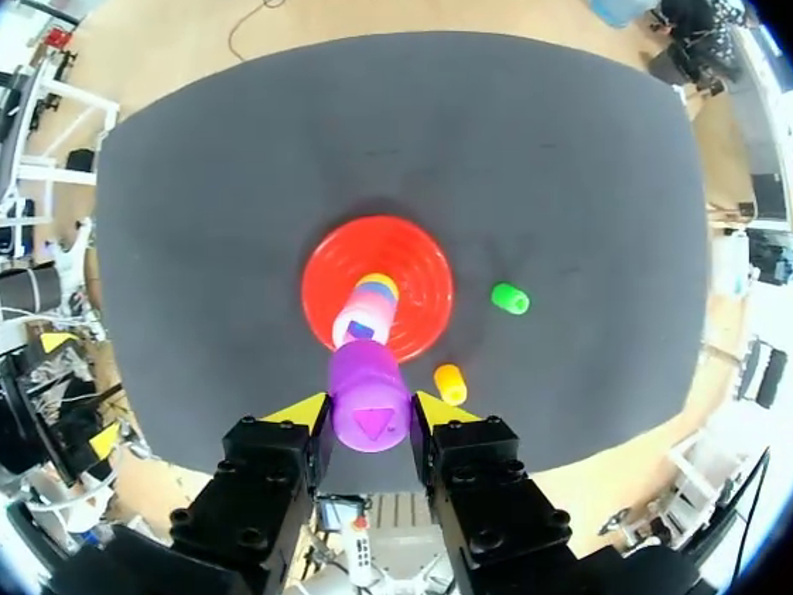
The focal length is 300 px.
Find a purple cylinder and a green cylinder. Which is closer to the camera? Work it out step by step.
Purple cylinder: pixel (372, 397), depth ≈ 10.3 cm
Green cylinder: pixel (506, 297), depth ≈ 30.6 cm
Compare the depths: 10.3 < 30.6
Answer: purple cylinder
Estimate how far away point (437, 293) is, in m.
0.323
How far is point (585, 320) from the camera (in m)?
0.339
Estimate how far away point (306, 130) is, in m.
0.320
